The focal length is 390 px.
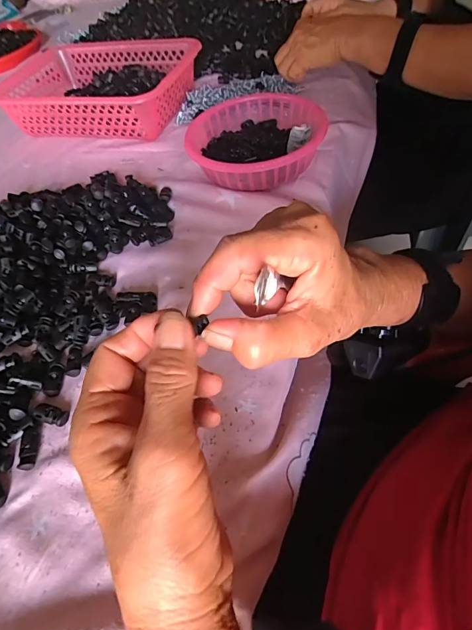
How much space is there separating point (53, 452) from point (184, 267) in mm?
203

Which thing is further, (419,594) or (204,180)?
(204,180)

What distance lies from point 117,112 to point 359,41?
1.110ft

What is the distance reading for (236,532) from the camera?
257 mm

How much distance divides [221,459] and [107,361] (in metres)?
0.132

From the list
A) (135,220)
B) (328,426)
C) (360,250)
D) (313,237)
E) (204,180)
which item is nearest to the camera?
(313,237)

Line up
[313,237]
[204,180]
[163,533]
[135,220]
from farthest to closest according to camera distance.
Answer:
[204,180]
[135,220]
[313,237]
[163,533]

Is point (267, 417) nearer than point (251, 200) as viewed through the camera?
Yes

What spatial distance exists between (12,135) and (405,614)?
2.472 ft

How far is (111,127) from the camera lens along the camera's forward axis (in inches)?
21.45

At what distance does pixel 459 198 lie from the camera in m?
0.574

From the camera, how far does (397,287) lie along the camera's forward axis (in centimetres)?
25.0

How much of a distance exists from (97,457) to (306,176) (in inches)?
15.66

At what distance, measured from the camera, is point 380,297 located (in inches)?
9.48

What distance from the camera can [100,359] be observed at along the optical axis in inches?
7.61

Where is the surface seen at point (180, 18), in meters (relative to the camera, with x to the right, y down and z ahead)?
(-0.108, -0.572, 0.707)

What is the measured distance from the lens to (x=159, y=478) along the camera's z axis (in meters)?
0.148

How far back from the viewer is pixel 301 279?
20.0cm

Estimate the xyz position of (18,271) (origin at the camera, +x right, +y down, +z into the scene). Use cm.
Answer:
(-21.8, -4.4, 37.6)

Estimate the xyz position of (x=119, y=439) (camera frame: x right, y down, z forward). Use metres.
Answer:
(-0.052, 0.055, 0.172)

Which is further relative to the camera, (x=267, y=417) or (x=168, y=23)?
(x=168, y=23)

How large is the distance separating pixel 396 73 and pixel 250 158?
0.794ft

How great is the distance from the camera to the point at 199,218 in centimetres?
43.9
